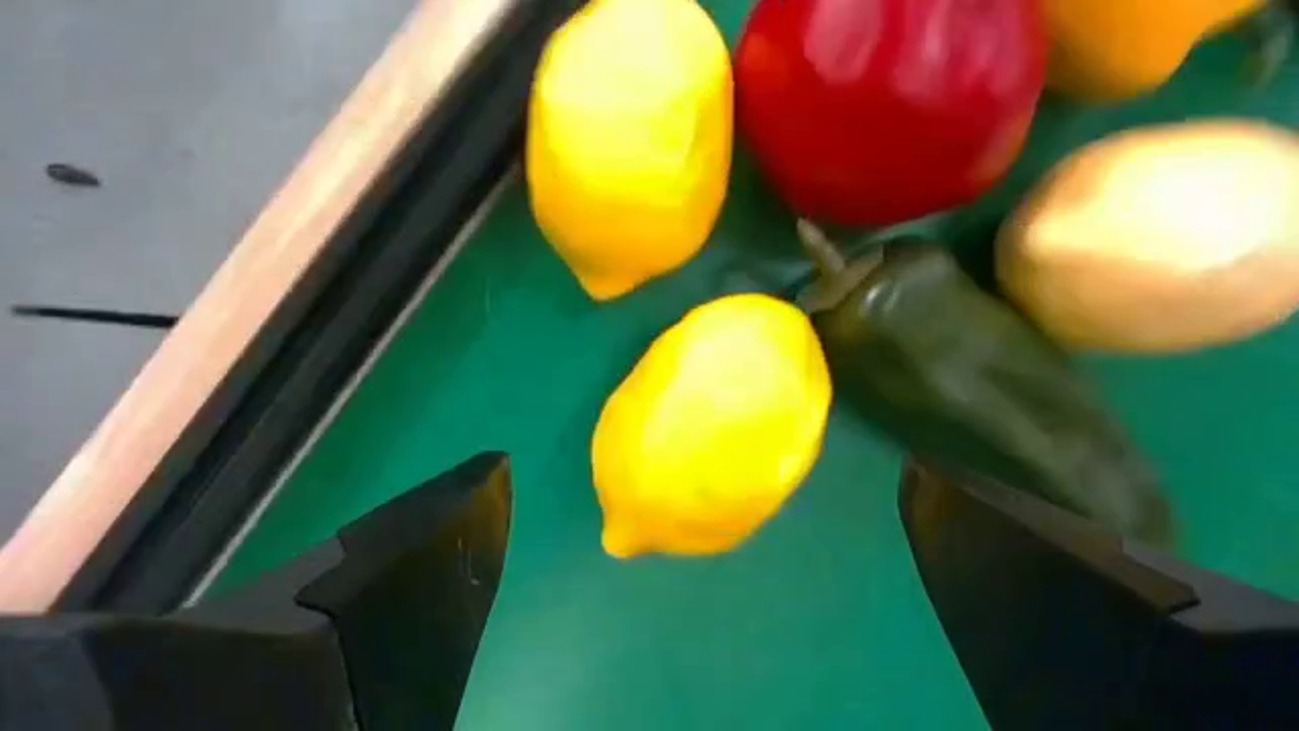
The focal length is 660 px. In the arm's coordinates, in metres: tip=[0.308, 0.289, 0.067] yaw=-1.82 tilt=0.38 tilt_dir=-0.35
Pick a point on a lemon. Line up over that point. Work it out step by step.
Lemon: pixel (709, 423)
Spot straight below the gripper: (697, 466)
Error right in the image ≈ 0.003 m
Error up in the image ≈ 0.009 m
Image right, in the arm's axes = (cos(yaw), sin(yaw)) = (cos(-1.82), sin(-1.82)) = (-0.247, -0.969)
Image up, in the arm's axes = (-sin(yaw), cos(yaw)) = (0.969, -0.247)
Move = error right × image right + error up × image up = 0.003 × (-0.247, -0.969) + 0.009 × (0.969, -0.247) = (0.008, -0.005) m
Goal = tip + move = (0.308, 0.289) + (0.008, -0.005) = (0.316, 0.284) m
Length of the move = √(0.008² + (-0.005)²) = 0.009 m
Already lined up (within 0.02 m)? 0.009 < 0.02, so yes
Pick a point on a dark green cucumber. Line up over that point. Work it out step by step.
Dark green cucumber: pixel (975, 376)
Spot straight below the gripper: (697, 466)
Error right in the image ≈ 0.069 m
Error up in the image ≈ 0.018 m
Image right, in the arm's axes = (cos(yaw), sin(yaw)) = (cos(-1.82), sin(-1.82)) = (-0.247, -0.969)
Image up, in the arm's axes = (-sin(yaw), cos(yaw)) = (0.969, -0.247)
Move = error right × image right + error up × image up = 0.069 × (-0.247, -0.969) + 0.018 × (0.969, -0.247) = (0.000, -0.071) m
Goal = tip + move = (0.308, 0.289) + (0.000, -0.071) = (0.308, 0.218) m
Length of the move = √(0.000² + (-0.071)²) = 0.071 m
Already lined up (within 0.02 m)? 0.071 ≥ 0.02, so no
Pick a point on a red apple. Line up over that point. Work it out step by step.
Red apple: pixel (892, 92)
Spot straight below the gripper: (697, 466)
Error right in the image ≈ 0.039 m
Error up in the image ≈ 0.075 m
Image right, in the arm's axes = (cos(yaw), sin(yaw)) = (cos(-1.82), sin(-1.82)) = (-0.247, -0.969)
Image up, in the arm's axes = (-sin(yaw), cos(yaw)) = (0.969, -0.247)
Move = error right × image right + error up × image up = 0.039 × (-0.247, -0.969) + 0.075 × (0.969, -0.247) = (0.063, -0.056) m
Goal = tip + move = (0.308, 0.289) + (0.063, -0.056) = (0.371, 0.233) m
Length of the move = √(0.063² + (-0.056)²) = 0.084 m
Already lined up (within 0.02 m)? 0.084 ≥ 0.02, so no
